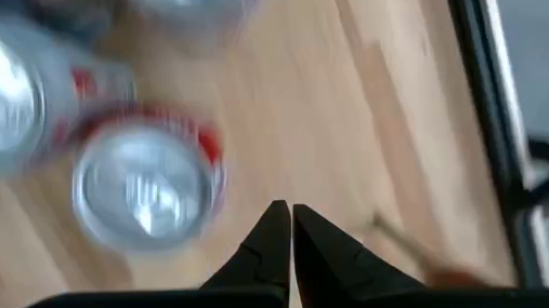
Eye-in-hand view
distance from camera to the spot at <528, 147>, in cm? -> 36.2
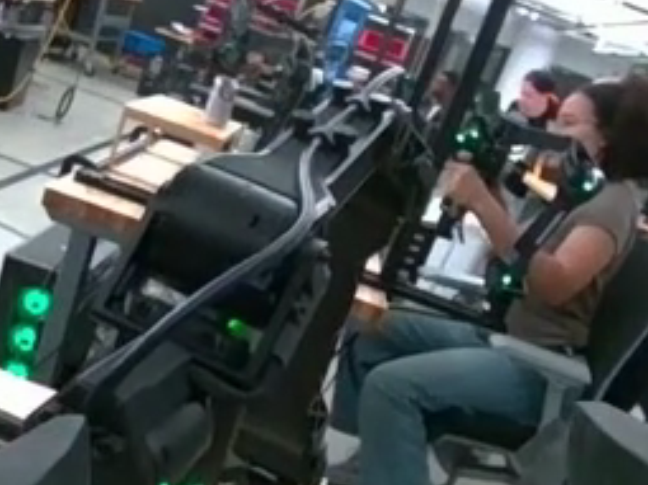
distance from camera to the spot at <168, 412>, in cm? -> 30.9
